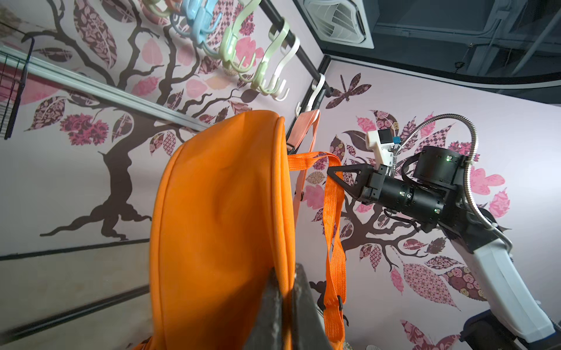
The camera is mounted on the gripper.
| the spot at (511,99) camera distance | 627mm |
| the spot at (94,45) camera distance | 429mm |
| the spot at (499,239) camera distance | 324mm |
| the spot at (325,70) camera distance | 1004mm |
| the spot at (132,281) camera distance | 528mm |
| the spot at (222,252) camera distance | 95mm |
